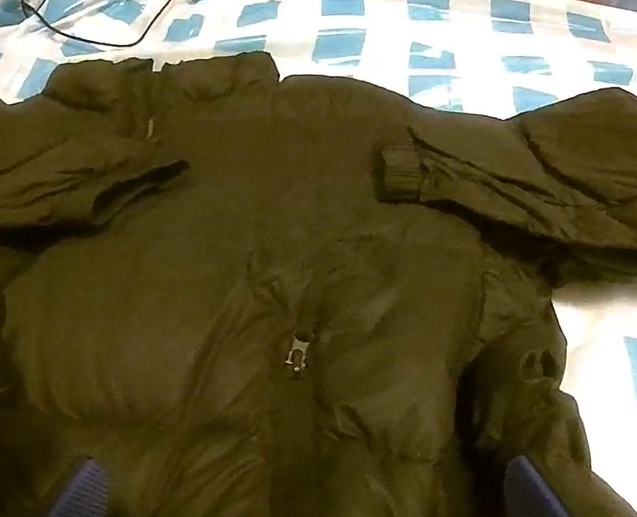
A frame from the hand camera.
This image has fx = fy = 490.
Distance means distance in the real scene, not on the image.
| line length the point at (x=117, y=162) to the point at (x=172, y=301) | 14 cm |
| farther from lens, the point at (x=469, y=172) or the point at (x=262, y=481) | The point at (x=469, y=172) |
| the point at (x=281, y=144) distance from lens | 37 cm |
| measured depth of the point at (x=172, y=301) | 20 cm |
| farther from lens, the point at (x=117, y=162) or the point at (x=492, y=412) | The point at (x=117, y=162) |
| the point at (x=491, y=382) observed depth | 18 cm |
